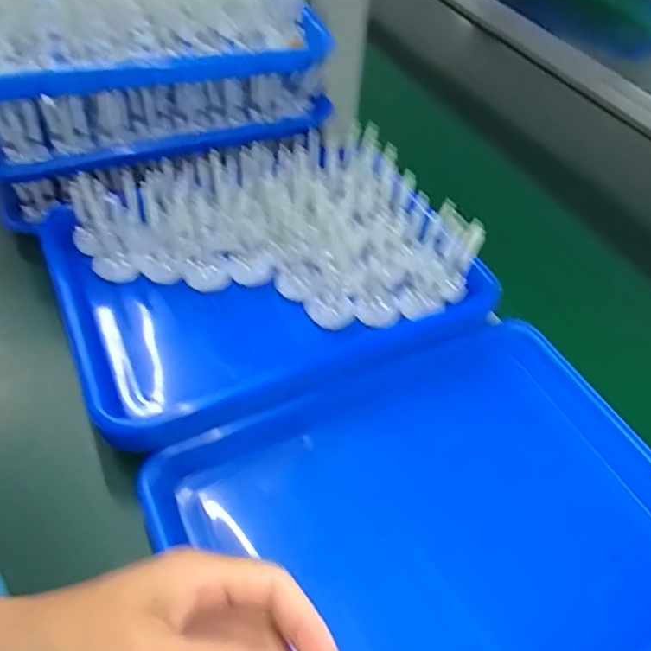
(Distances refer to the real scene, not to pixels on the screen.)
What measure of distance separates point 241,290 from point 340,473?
0.172 metres

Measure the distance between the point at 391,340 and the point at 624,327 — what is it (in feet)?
2.656

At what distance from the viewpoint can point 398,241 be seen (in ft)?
1.694

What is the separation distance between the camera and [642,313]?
1.097 metres

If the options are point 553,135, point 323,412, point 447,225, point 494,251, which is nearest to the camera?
point 323,412

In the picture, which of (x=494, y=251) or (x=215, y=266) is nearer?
(x=215, y=266)

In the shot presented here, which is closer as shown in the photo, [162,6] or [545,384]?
[545,384]

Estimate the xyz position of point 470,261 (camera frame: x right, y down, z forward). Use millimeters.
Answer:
(120, -53, 498)

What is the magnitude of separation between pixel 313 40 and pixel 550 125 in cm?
91.5

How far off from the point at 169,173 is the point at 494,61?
0.915 meters

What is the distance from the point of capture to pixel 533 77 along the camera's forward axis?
1.225 metres

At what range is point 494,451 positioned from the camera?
452 mm

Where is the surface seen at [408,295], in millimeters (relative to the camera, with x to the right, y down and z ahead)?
(69, -25, 498)

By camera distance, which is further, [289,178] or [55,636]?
[289,178]

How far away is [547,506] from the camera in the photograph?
0.438 metres

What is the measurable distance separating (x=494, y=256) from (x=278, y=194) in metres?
0.625

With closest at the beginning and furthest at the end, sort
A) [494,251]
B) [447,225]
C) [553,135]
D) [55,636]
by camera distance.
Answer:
[55,636]
[447,225]
[494,251]
[553,135]

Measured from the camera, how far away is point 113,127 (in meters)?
0.548

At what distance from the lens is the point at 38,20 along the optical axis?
0.550m

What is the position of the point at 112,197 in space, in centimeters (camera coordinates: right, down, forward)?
(-18.1, -10.9, 51.1)

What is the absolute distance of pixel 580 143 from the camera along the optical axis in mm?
1337

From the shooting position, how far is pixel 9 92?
0.472m

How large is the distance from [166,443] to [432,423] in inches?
7.59
